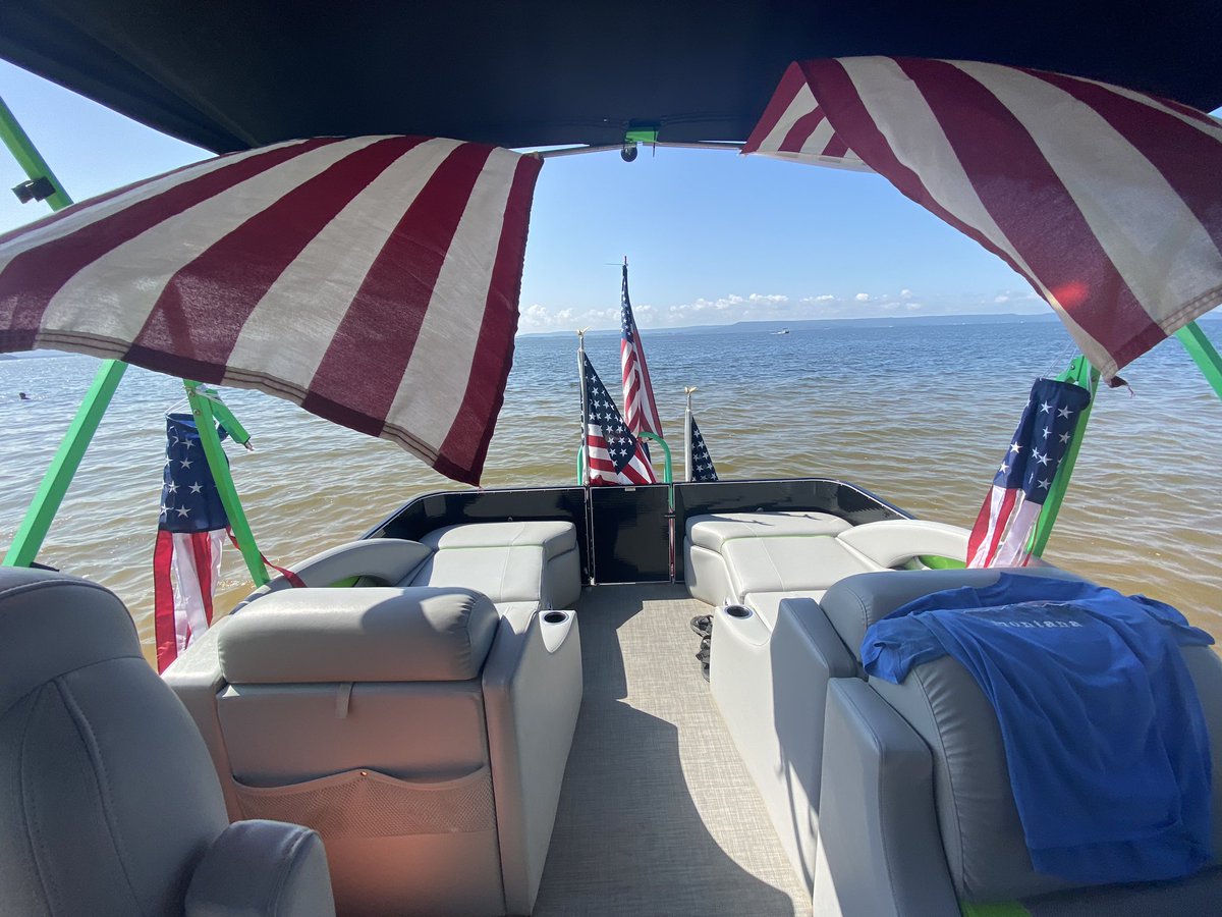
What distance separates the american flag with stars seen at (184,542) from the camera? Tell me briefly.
Roughly 1.83 metres from the viewpoint.
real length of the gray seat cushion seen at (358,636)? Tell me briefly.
Roughly 0.56 metres at its longest.
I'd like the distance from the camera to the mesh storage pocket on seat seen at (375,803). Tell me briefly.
1.43 metres.
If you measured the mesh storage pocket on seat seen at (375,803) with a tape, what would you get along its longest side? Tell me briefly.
Probably 0.53 metres.
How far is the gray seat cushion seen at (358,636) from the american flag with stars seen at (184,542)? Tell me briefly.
About 0.83 metres apart.
